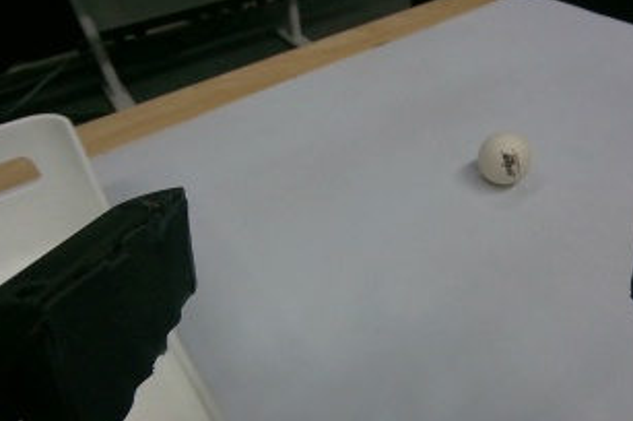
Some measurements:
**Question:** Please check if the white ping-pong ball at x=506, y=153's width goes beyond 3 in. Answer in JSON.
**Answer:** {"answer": false}

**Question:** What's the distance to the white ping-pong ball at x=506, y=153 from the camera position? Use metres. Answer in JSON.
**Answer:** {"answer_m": 0.329}

